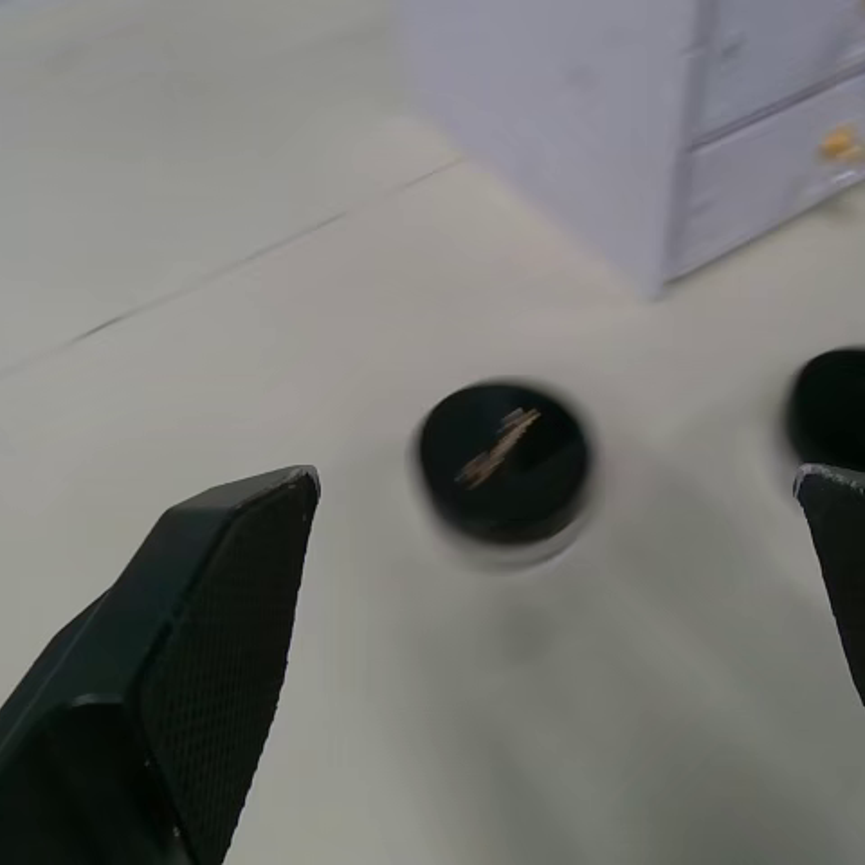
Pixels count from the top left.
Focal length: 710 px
Determine whether the compacts is wider than 0.02 metres. True or false?
true

How far is the compacts from where the picture was taken? Round it.
0.20 metres

